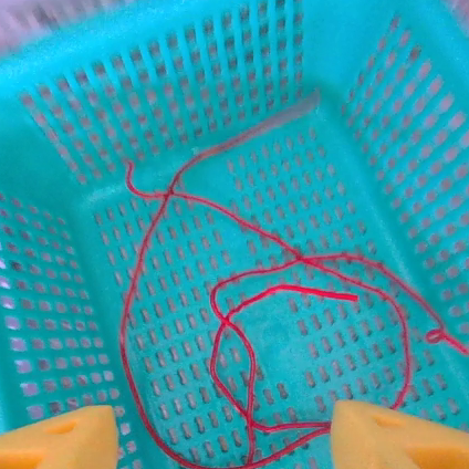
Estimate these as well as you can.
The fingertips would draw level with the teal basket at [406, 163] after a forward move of 181 millimetres.
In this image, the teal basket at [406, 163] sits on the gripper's right.
